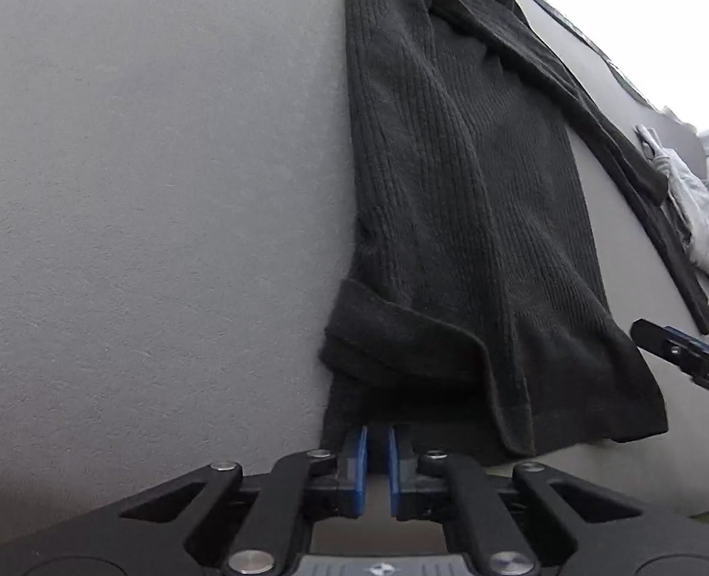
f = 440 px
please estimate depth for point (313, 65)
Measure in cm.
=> 23.5 cm
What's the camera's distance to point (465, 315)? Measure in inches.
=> 8.1 in
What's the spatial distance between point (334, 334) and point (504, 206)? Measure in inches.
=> 6.2 in
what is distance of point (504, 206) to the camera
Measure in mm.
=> 271 mm
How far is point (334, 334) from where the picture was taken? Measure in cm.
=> 17.9 cm
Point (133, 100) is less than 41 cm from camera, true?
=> yes
